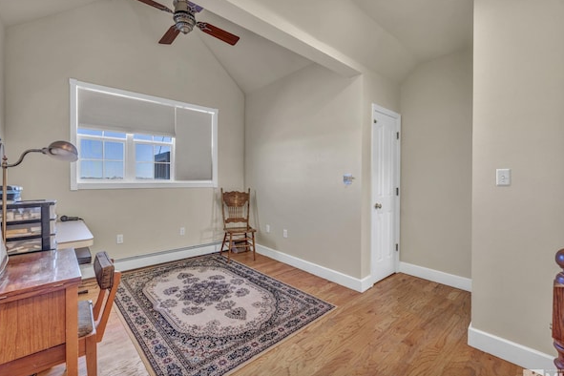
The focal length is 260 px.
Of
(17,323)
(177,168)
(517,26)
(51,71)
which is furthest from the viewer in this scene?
(177,168)

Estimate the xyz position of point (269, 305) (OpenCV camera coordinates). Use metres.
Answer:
(-0.12, 1.15, 2.56)

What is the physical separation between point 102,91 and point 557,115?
4.36 metres

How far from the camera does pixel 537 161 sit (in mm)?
1720

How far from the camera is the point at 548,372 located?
5.62ft

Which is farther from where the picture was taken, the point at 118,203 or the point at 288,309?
the point at 118,203

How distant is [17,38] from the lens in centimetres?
264

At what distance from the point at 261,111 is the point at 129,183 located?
2.25 m

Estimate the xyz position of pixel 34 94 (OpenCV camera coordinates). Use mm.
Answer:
(-2740, -1032, 2773)

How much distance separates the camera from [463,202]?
2.97 meters

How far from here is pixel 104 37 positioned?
315 centimetres

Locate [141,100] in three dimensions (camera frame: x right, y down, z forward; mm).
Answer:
(-1945, -1211, 3506)

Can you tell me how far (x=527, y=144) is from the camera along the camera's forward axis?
5.75 feet

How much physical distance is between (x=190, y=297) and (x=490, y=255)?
2.65 metres

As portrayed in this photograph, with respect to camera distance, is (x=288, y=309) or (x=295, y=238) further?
(x=295, y=238)

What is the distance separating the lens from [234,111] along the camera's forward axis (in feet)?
14.6

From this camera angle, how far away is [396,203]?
3.48m

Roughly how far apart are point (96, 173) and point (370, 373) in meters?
3.65

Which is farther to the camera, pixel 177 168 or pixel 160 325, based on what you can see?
pixel 177 168

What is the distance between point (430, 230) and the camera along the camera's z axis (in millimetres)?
3256

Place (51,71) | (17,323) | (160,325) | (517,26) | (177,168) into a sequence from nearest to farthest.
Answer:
(17,323), (517,26), (160,325), (51,71), (177,168)

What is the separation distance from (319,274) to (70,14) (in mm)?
4335

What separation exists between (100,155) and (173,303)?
2185mm
